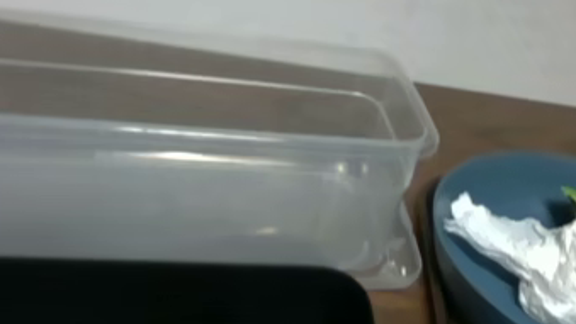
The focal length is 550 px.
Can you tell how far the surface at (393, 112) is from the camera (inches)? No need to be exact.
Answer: Approx. 14in
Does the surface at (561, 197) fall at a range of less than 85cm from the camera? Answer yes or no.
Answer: Yes
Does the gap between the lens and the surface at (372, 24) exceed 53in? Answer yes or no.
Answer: No
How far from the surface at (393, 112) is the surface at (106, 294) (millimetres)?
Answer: Approx. 191mm
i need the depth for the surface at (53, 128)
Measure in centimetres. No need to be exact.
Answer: Approx. 27cm
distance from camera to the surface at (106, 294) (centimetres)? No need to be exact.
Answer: Approx. 28cm
